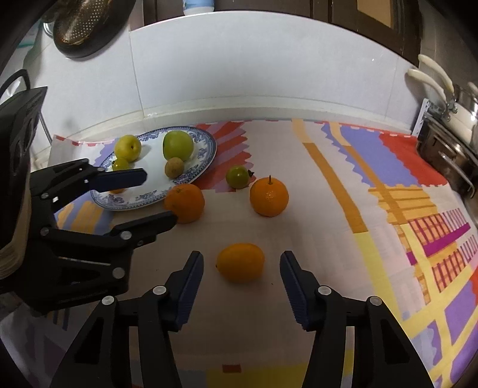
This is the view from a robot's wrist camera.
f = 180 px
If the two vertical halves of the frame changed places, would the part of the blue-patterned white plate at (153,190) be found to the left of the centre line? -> No
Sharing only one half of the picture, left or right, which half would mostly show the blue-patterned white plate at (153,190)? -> Left
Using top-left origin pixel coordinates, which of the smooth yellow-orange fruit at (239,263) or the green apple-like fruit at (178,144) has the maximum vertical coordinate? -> The smooth yellow-orange fruit
